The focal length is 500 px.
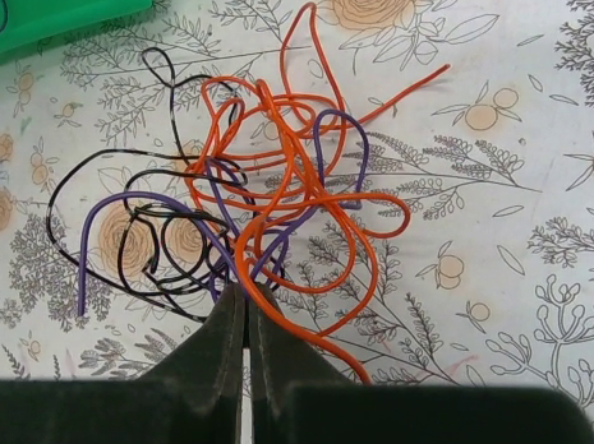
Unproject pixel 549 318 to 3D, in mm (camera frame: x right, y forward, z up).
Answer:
(93, 191, -36)

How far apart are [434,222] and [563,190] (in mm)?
47

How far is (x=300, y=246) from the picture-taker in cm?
22.7

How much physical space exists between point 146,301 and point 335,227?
107 mm

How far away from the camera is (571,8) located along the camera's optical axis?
0.197 meters

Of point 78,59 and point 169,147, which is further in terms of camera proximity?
point 78,59

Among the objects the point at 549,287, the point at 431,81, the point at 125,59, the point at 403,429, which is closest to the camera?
the point at 403,429

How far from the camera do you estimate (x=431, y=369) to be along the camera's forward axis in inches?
8.03

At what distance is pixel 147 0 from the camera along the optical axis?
0.773ft

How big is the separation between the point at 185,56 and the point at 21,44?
0.308 feet

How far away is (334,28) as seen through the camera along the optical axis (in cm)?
22.9

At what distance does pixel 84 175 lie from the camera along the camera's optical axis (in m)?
0.275

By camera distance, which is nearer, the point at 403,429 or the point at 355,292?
the point at 403,429

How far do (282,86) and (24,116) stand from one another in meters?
0.171

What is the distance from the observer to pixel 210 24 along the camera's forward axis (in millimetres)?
253

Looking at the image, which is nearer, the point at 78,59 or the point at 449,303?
the point at 449,303

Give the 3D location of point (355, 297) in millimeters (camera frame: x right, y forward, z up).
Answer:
(25, 216, -32)

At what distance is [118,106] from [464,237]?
0.190 meters

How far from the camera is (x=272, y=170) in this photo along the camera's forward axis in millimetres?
234

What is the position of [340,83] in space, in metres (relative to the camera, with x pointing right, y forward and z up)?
(0.019, 0.226, 0.061)

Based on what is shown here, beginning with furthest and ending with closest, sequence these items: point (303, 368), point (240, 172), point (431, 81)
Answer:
point (240, 172), point (431, 81), point (303, 368)

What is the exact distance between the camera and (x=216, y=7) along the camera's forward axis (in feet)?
0.827

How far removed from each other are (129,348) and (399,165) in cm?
16.3
